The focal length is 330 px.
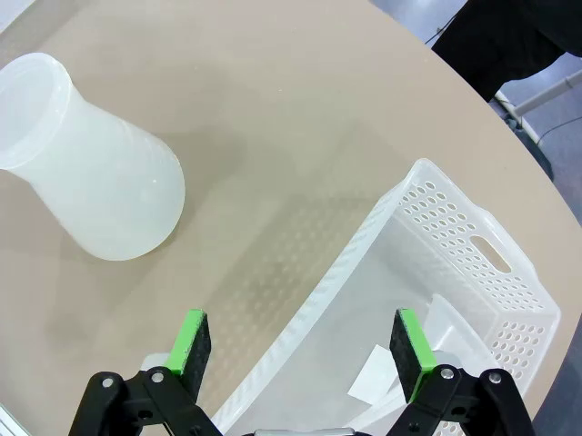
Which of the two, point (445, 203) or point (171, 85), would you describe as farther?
point (171, 85)

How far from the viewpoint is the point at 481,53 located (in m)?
0.612

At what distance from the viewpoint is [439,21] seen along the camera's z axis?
1427 mm

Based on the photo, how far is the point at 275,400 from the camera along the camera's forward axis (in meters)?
0.247

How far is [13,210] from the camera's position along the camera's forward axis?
225 millimetres

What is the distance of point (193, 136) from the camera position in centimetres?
26.4

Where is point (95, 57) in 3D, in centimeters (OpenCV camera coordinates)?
(-19.5, -16.2, 25.5)

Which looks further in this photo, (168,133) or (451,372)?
(168,133)

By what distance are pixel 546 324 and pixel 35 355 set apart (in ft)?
1.553

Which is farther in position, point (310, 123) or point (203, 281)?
point (310, 123)

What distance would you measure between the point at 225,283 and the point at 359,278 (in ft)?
0.367

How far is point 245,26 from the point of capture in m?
0.286

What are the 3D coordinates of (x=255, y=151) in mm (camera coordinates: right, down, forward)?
(-32, -59, 272)

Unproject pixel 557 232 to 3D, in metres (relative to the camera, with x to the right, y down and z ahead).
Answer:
(0.345, 0.013, 0.331)

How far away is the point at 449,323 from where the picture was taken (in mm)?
284

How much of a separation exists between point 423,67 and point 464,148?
10.1 centimetres

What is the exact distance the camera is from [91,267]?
9.27 inches

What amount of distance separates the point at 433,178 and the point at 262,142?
14.2 cm

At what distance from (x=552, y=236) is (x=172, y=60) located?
478 mm

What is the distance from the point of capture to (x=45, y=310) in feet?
0.727

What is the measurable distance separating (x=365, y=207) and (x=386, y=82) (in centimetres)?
13.5
